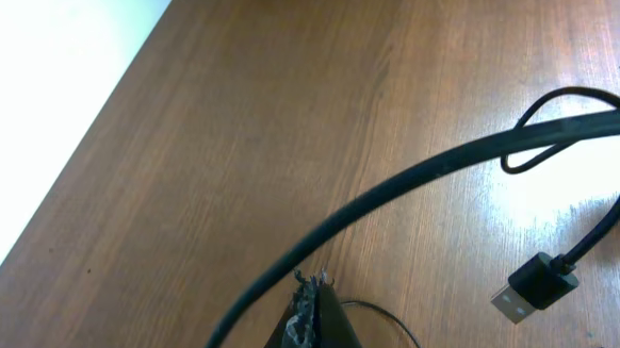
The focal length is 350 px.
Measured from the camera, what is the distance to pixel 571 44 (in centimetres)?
46.0

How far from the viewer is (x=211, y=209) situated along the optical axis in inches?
16.96

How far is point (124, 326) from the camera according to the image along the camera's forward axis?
0.379 meters

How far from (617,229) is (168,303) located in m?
0.481

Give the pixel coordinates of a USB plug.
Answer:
(529,288)

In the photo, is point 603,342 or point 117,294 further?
point 117,294

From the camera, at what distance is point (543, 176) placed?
37.9cm

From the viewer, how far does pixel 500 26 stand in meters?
0.496

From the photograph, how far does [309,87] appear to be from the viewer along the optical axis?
0.499 m

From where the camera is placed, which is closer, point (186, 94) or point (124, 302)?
point (124, 302)

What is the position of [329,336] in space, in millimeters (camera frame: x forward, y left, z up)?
(64, -4, -31)

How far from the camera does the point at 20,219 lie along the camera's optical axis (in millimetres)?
457

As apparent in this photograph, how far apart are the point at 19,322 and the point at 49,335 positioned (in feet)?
0.149

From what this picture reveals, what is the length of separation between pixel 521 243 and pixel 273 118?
337mm

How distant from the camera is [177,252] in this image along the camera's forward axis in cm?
41.0

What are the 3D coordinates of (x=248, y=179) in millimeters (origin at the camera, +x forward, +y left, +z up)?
(442, 77, -7)

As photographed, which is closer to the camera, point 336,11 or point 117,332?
point 117,332

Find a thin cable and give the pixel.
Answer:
[391, 315]

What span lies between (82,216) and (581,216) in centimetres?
59.2
